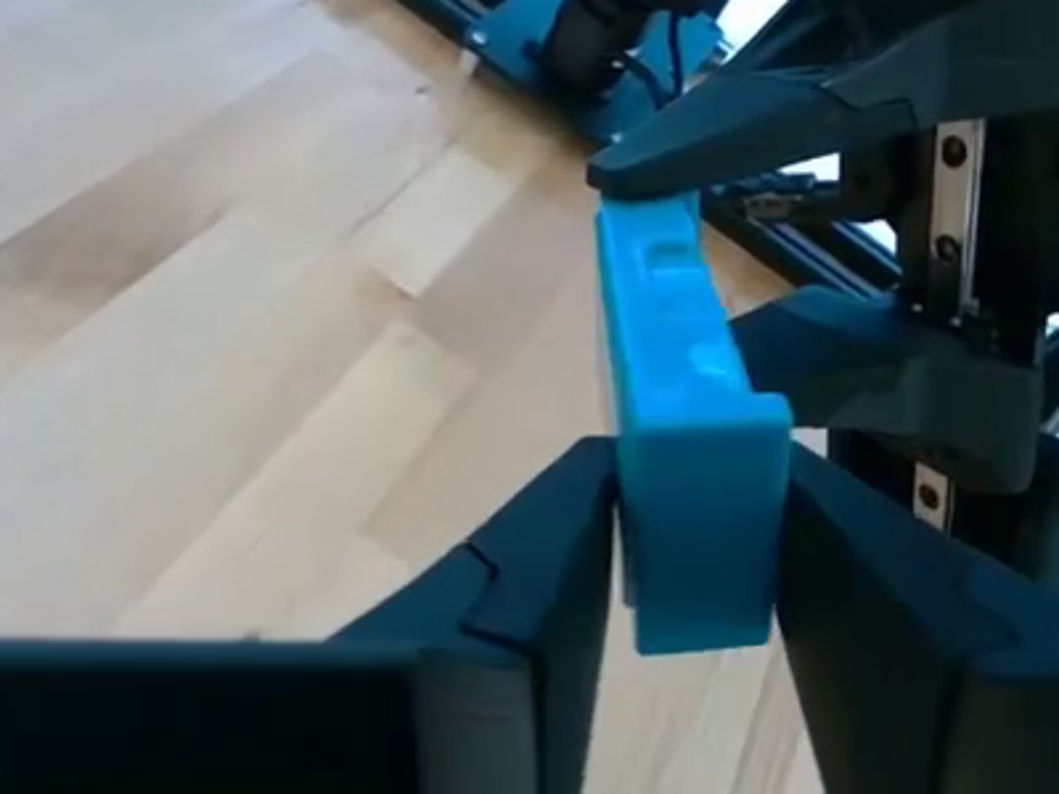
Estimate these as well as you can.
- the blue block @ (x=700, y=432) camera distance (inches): 3
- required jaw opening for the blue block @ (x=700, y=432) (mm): 18
